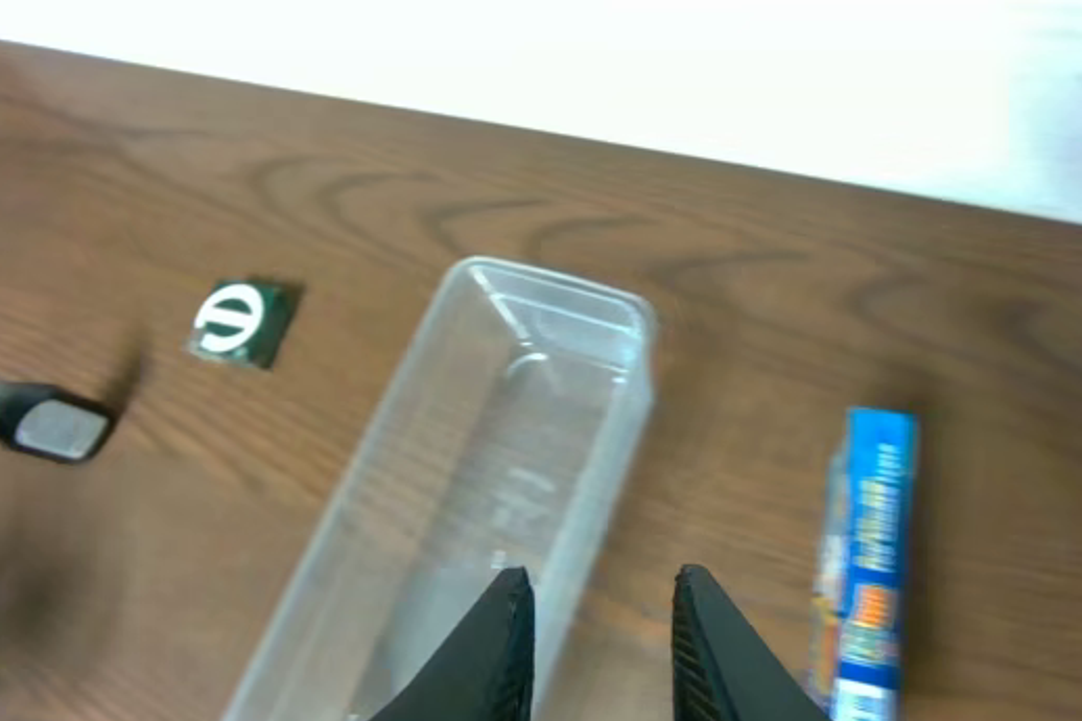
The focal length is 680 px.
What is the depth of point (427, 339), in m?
0.40
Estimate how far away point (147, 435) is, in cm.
52.8
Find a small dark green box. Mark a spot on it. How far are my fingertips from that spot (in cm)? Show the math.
Where the fingertips would meet: pixel (600, 622), depth ≈ 9.5 cm
Small dark green box: pixel (243, 316), depth ≈ 51.6 cm
Ahead = object depth - fingertip depth = 51.6 - 9.5 = 42.1 cm
Right of the fingertips ≈ -27.4 cm
Down from the fingertips ≈ -7.8 cm
Straight-line distance = √(ahead² + right² + down²) = √(42.1² + (-27.4)² + (-7.8)²) = 50.8 cm
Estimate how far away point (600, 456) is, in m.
0.39
